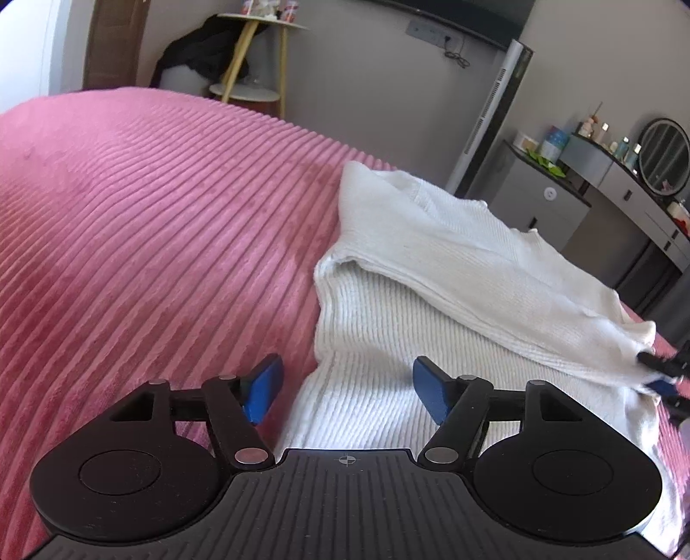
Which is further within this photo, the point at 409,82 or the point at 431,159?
the point at 431,159

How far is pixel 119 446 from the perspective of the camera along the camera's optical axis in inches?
2.12

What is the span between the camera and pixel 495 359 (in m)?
0.186

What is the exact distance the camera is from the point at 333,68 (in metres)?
1.451

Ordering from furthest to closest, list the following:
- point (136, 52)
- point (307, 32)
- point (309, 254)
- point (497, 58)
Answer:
1. point (136, 52)
2. point (307, 32)
3. point (497, 58)
4. point (309, 254)

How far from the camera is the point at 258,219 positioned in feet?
0.769

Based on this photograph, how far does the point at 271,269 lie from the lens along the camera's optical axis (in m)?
0.202

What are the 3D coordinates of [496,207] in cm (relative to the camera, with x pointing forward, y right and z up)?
(119.4, 62.1, 32.0)

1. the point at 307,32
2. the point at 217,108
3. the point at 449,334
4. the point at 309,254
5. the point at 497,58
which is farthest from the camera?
the point at 307,32

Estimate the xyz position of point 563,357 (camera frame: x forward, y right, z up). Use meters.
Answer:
(0.197, 0.163, -0.054)

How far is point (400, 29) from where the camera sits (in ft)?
4.053

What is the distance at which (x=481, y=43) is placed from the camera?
3.762 feet

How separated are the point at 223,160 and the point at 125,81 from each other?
255.2 cm

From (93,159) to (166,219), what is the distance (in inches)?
5.52

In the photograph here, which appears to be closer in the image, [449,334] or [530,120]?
[449,334]

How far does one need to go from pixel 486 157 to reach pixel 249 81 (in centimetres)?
133.1

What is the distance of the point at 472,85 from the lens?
1.299 meters

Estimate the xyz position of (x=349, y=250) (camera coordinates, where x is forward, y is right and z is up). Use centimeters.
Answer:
(20.7, 0.3, 2.3)

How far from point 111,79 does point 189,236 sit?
2813 mm

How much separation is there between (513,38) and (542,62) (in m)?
0.177

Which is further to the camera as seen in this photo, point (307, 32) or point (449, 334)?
point (307, 32)

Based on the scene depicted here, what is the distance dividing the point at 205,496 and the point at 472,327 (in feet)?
0.595

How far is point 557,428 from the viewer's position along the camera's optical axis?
0.062m
